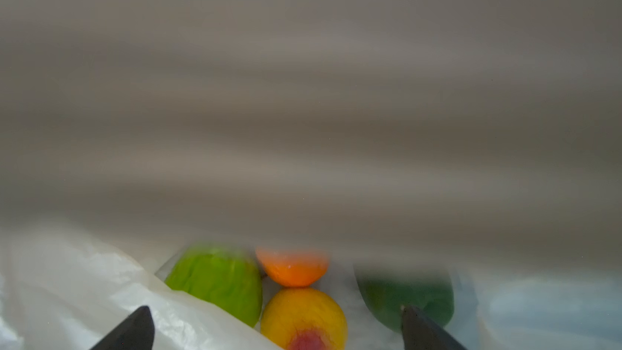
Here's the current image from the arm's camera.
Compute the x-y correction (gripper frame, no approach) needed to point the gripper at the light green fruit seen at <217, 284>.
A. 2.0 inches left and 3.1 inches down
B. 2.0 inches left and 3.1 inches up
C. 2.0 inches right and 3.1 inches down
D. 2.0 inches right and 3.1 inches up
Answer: A.
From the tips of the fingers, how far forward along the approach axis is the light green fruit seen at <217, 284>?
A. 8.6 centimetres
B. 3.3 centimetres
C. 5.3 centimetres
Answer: A.
